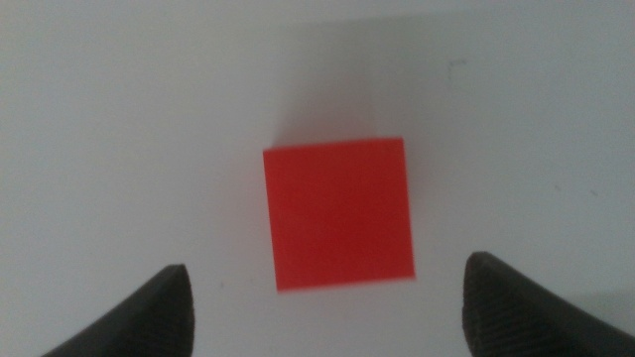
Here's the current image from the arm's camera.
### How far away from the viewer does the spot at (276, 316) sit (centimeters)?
That's 21.3 cm.

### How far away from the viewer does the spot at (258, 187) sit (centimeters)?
That's 21.0 cm.

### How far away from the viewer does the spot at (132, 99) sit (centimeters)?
That's 20.5 cm.

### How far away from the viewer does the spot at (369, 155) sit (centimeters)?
That's 15.8 cm.

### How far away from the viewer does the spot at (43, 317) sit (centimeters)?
That's 20.8 cm.

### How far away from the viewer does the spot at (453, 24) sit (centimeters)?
That's 21.1 cm.

